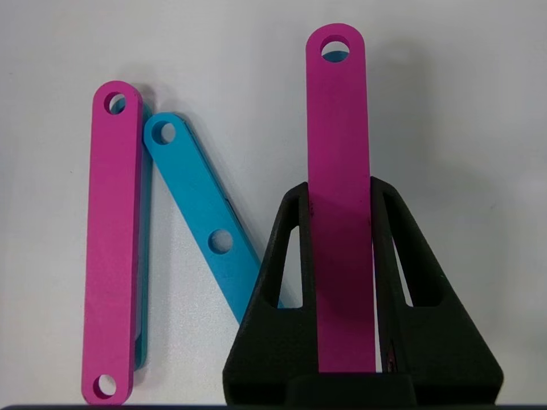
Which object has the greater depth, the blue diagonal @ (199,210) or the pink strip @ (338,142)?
The blue diagonal is the more distant one.
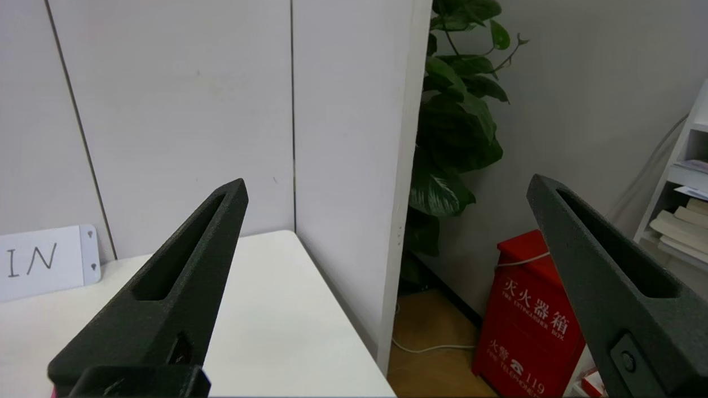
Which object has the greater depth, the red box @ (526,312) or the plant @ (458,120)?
The red box is the more distant one.
